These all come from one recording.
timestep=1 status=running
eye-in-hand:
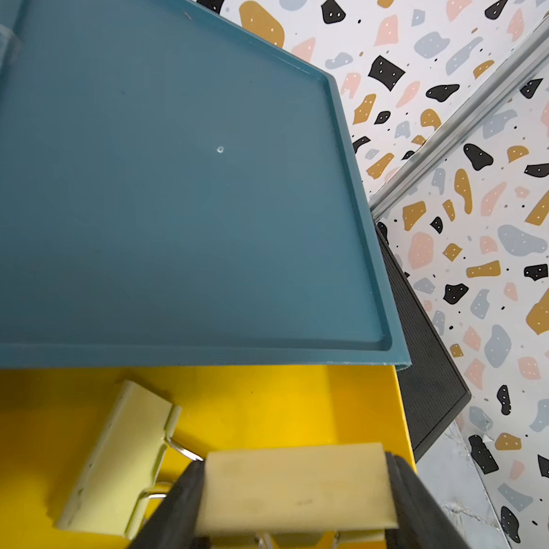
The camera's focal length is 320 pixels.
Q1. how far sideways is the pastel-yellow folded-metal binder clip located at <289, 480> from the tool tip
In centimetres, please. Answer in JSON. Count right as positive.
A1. {"right_cm": -0.2}

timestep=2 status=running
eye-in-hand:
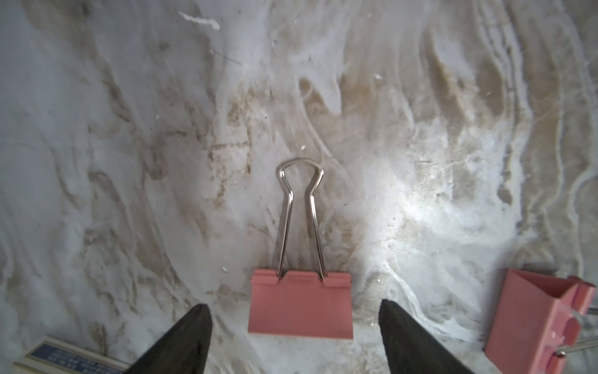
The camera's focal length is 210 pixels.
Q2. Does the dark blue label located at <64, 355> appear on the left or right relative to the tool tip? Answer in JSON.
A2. {"estimate": "left"}

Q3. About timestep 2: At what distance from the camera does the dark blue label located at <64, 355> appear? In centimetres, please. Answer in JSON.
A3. {"estimate_cm": 13.9}

